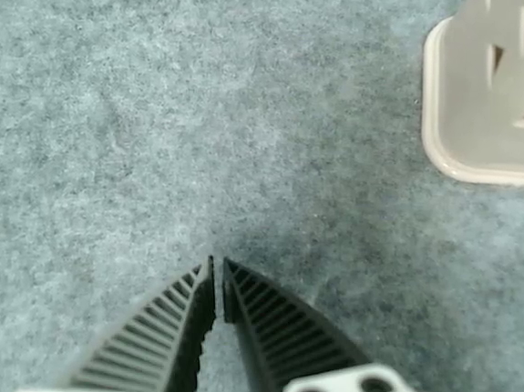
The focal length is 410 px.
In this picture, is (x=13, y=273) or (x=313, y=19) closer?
(x=13, y=273)

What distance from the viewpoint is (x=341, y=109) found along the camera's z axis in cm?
15.1

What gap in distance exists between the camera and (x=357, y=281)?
138 mm

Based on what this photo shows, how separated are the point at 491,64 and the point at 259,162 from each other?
0.252ft

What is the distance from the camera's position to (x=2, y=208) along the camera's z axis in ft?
0.474

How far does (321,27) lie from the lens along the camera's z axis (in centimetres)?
15.9

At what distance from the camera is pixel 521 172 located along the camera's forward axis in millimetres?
143

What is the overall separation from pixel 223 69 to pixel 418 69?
73mm

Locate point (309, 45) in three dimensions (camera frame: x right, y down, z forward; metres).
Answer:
(0.018, -0.057, 0.157)

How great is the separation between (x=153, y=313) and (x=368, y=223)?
0.258 feet

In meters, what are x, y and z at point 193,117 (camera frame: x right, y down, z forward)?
(-0.025, -0.029, 0.151)

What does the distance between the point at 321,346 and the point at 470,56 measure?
0.331 ft

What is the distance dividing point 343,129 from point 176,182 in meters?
0.063

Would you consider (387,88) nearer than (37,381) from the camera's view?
No

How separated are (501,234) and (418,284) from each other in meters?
0.033

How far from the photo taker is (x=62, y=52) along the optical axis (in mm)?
157

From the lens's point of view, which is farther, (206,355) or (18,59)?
(18,59)

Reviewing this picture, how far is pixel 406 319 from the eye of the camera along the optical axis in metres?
0.136

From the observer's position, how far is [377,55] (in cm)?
15.6

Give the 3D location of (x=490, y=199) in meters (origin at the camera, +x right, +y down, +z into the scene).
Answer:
(0.079, 0.001, 0.144)

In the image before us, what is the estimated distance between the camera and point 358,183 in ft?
0.477
